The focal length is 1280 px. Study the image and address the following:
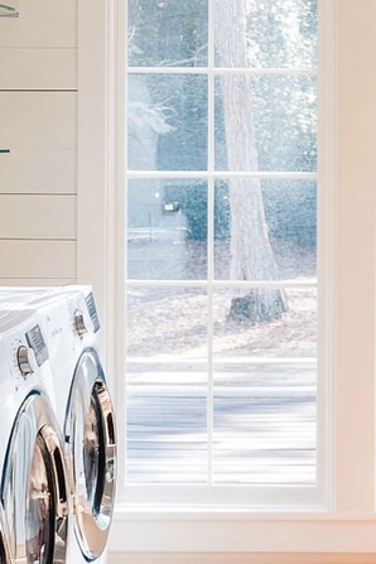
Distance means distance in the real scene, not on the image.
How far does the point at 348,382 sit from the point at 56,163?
111 centimetres

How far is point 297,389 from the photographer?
13.1 feet

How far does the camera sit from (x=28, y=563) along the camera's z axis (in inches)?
100

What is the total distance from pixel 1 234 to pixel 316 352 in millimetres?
1030

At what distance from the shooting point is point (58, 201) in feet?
12.9

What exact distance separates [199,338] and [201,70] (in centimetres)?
83

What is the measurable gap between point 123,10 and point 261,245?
834 mm

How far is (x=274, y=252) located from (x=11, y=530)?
1.75m

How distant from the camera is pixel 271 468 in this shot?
13.1 feet

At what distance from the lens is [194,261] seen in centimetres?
397

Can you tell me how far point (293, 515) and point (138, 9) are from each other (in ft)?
5.32

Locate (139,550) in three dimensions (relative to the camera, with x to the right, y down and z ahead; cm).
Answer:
(-15, 82, 397)

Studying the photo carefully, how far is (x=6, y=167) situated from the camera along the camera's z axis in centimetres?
392

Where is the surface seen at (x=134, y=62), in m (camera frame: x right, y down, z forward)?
(-0.16, -0.68, 3.95)

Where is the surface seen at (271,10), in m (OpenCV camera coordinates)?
(0.26, -0.83, 3.92)

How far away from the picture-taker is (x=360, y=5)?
382cm

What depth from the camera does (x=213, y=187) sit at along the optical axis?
395 cm

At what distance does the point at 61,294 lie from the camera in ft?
10.2
